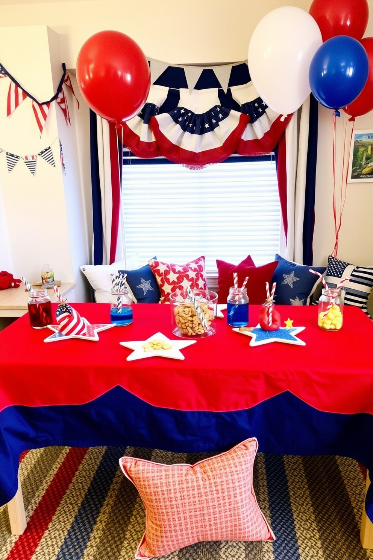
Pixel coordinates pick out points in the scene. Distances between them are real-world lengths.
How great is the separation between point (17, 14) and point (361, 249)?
3069 mm

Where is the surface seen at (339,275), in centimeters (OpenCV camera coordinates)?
(110, -3, 264)

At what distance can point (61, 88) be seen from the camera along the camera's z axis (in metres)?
2.61

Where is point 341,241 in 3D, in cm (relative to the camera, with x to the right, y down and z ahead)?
(122, -30, 289)

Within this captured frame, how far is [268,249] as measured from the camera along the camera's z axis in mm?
3076

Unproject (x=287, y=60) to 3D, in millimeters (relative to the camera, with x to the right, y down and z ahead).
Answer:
(488, -1061, 1770)

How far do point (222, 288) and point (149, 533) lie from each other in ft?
5.45

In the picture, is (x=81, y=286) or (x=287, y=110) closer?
(x=287, y=110)

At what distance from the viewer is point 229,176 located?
9.69 ft

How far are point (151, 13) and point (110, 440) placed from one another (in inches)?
107

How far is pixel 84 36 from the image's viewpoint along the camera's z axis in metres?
2.61

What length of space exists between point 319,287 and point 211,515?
1.87 meters

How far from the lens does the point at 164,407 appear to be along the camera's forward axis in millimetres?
1372

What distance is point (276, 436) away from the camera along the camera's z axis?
1398mm

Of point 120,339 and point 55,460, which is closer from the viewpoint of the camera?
point 120,339

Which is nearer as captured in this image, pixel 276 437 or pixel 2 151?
pixel 276 437

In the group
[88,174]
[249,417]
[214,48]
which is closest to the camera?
[249,417]

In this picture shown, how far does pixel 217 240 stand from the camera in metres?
3.10

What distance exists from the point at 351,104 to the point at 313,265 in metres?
1.22

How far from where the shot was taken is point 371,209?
9.14 feet

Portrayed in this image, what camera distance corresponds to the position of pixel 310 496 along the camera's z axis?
162 cm

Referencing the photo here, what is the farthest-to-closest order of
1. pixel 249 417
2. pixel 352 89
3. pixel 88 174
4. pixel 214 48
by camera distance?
1. pixel 88 174
2. pixel 214 48
3. pixel 352 89
4. pixel 249 417

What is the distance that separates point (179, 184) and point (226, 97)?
730 mm
